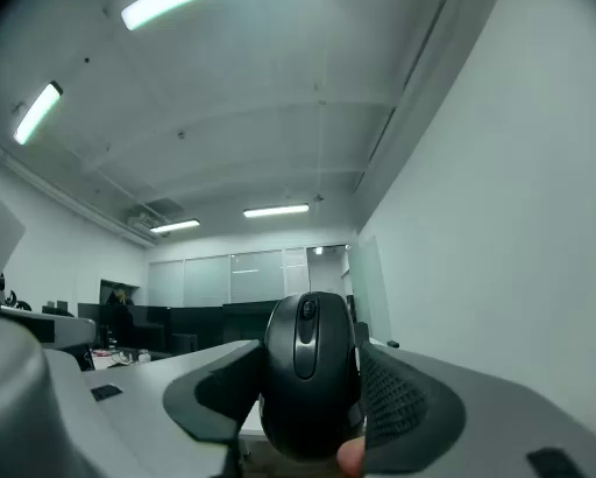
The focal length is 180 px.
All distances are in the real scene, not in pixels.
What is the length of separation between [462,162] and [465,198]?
1.027ft

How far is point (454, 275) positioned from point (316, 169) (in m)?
3.164

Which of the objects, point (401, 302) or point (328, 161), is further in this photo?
point (328, 161)

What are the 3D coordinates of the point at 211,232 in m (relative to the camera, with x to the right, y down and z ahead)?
(-2.370, -0.199, 4.605)

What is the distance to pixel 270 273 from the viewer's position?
415.5 cm

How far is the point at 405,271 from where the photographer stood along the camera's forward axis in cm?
212.3

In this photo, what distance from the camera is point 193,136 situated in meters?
2.750

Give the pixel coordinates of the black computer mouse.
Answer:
(309,374)

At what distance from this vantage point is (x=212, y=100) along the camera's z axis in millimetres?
2005

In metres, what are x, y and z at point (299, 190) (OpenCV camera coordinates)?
(0.040, -1.292, 4.654)

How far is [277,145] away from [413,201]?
2.629 metres

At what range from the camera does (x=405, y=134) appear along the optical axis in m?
2.266

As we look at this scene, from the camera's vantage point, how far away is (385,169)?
3041mm

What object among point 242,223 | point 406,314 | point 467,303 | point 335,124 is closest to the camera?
point 467,303

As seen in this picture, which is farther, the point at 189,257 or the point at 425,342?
the point at 189,257

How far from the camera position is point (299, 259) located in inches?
166.20

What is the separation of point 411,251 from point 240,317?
2.085m

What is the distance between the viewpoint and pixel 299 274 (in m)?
4.087
